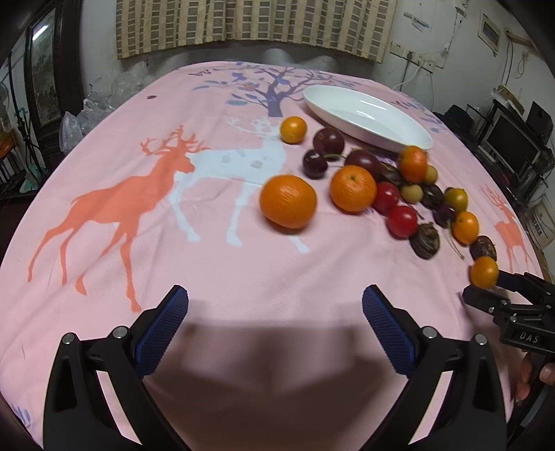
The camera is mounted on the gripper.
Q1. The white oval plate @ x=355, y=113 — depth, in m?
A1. 0.365m, roughly.

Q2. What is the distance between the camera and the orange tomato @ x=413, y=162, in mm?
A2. It's 187mm away.

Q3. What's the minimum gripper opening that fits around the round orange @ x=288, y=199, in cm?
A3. That'd be about 4.2cm.

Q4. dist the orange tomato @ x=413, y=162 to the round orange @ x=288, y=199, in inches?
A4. It comes to 6.1in.

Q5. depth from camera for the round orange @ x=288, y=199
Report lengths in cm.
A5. The depth is 14.8cm.

